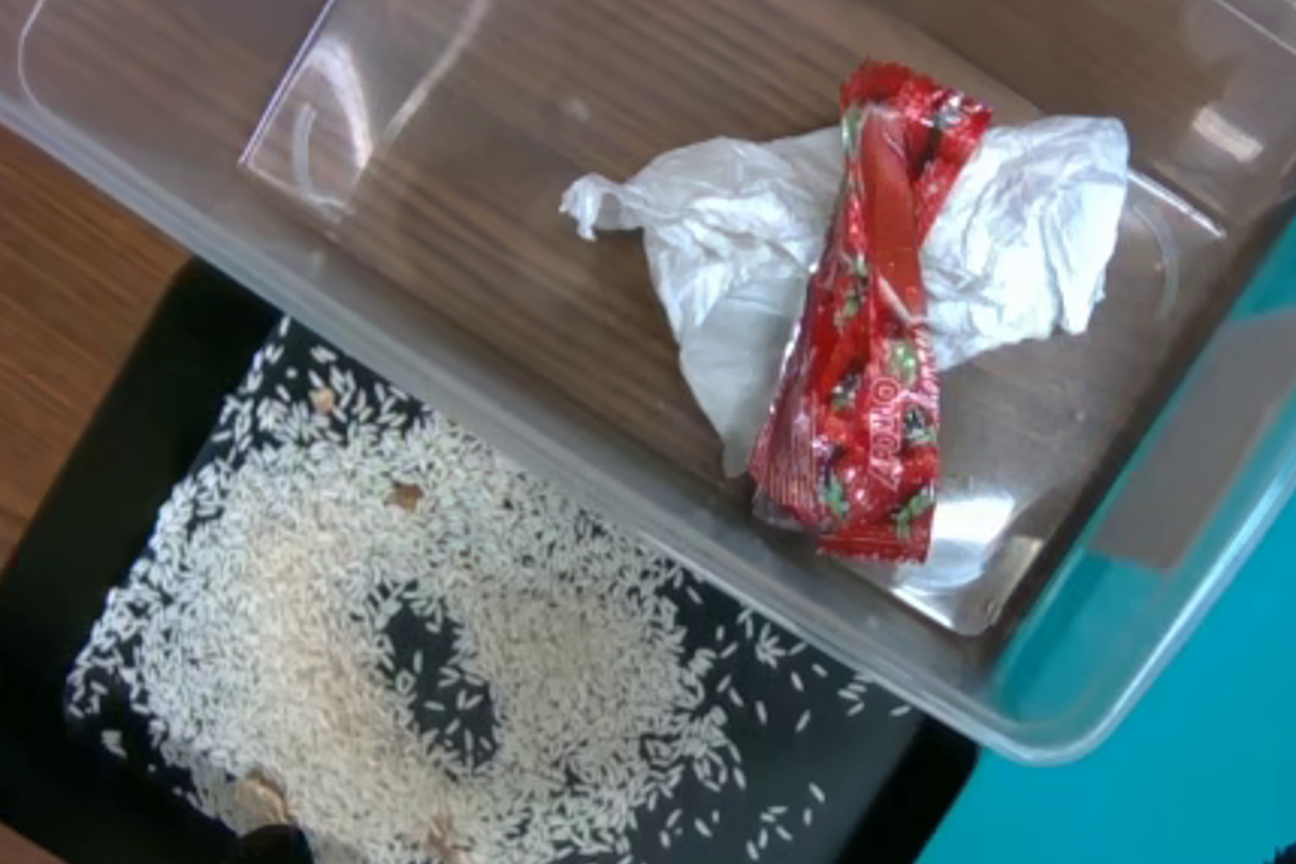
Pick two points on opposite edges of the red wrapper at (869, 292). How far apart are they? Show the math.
True size ≈ 13.2 cm
Opposite edges: (833, 550), (901, 69)
Apparent size = √((901 − 833)² + (550 − 69)²) = 486 px
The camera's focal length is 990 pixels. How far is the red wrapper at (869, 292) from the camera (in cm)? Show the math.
Depth = focal length × true size ÷ apparent size = 990 × 13.2 ÷ 486 = 26.9 cm
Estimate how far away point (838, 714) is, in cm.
32.1
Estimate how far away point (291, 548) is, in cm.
31.7
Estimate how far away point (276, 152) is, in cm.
31.0
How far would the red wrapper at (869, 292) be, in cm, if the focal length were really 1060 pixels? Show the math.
Depth = focal length × true size ÷ apparent size = 1060 × 13.2 ÷ 486 = 28.8 cm
